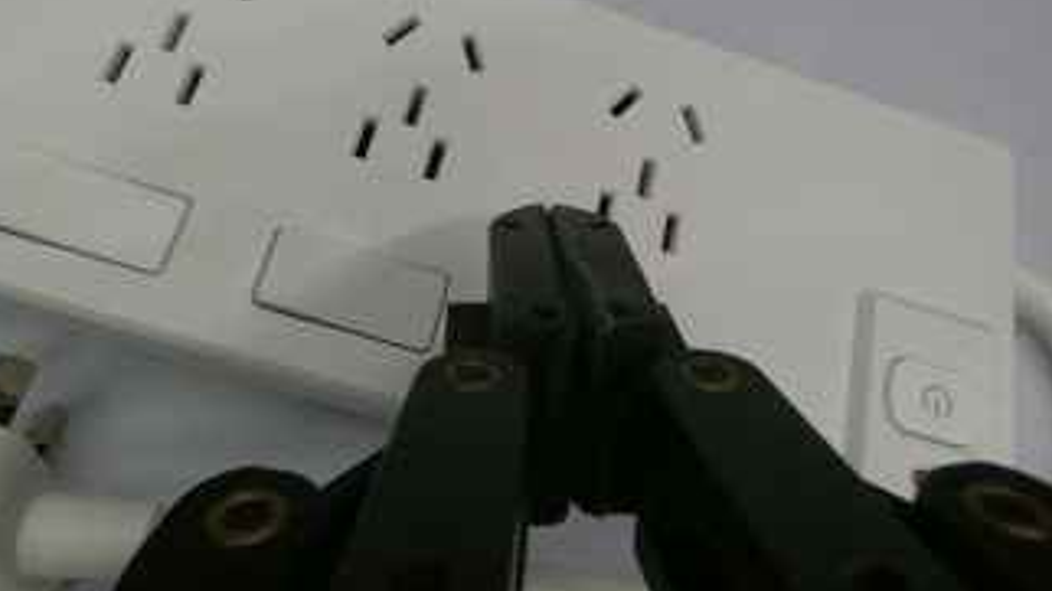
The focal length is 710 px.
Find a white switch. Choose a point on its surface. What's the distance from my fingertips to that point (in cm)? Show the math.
Where the fingertips would meet: pixel (560, 308), depth ≈ 11.4 cm
White switch: pixel (334, 285), depth ≈ 11.4 cm
Ahead = object depth - fingertip depth = 11.4 - 11.4 = 0.0 cm
Right of the fingertips ≈ -3.6 cm
Down from the fingertips ≈ -0.4 cm
Straight-line distance = sqrt(ahead^2 + right^2 + down^2) = sqrt(0.0^2 + (-3.6)^2 + (-0.4)^2) = 3.6 cm
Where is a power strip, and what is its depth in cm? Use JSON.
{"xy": [191, 112], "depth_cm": 12.0}
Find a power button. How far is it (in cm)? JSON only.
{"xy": [929, 399], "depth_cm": 12.2}
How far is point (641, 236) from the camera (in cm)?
12.6
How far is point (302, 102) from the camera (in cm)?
12.4
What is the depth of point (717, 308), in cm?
12.4
